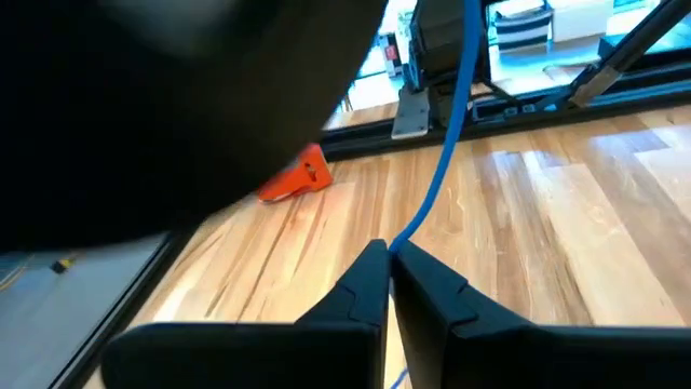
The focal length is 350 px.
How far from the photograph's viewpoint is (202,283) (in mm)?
399

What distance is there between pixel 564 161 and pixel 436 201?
0.145 meters

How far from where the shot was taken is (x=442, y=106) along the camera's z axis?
1.489 feet

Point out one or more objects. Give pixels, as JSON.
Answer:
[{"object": "thin blue cord", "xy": [443, 162]}]

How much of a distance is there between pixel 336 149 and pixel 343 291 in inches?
18.37

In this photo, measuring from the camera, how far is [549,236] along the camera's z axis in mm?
309

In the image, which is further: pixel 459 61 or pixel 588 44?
pixel 588 44

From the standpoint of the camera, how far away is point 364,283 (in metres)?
0.074

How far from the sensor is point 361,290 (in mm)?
71

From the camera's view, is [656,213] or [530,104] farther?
[530,104]

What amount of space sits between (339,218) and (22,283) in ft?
9.146

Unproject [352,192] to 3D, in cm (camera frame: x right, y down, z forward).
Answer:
(0.5, -0.7, 45.4)

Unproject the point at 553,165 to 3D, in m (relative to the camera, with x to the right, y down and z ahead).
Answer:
(0.224, -0.035, 0.379)

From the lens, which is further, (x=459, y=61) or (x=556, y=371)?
(x=459, y=61)

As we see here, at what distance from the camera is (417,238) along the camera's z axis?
0.355 m

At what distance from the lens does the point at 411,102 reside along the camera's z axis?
553 millimetres

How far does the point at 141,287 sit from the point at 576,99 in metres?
0.562

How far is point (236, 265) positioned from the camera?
40.8cm
